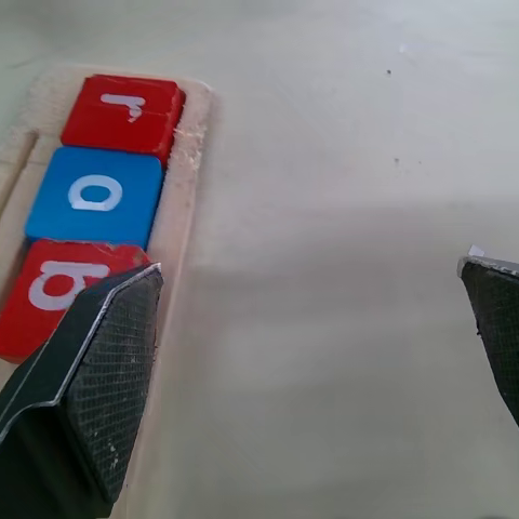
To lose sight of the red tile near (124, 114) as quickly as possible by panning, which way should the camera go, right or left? Right
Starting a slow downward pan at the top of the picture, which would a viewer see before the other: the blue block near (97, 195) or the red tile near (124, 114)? The red tile
